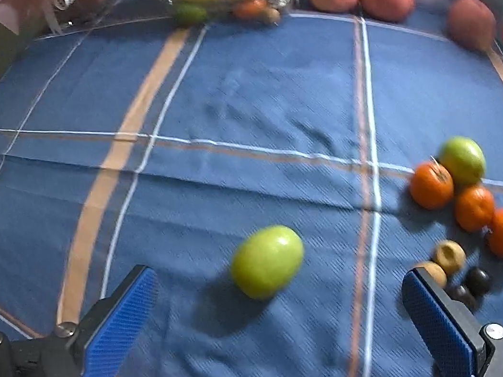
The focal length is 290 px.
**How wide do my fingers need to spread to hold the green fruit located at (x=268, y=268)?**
Maybe 50 mm.

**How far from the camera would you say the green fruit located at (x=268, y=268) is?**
About 166 mm from the camera.

